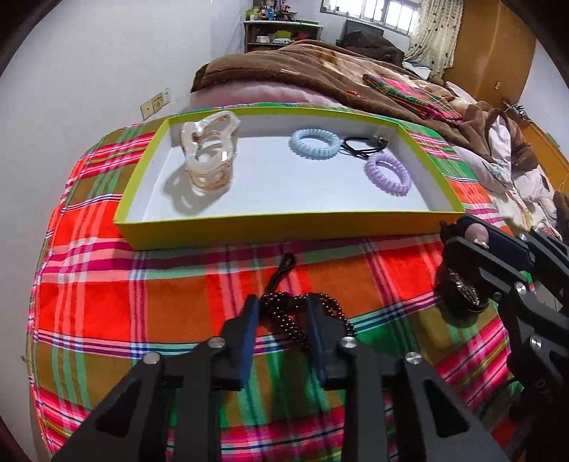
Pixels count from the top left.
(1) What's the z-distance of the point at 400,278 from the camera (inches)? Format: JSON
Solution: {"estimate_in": 5.6}
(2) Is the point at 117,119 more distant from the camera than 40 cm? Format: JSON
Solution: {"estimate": true}
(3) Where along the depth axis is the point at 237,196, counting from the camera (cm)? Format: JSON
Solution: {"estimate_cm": 16.8}
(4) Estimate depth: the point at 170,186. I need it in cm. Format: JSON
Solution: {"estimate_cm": 17.2}
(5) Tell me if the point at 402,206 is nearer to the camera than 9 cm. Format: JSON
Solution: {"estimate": false}
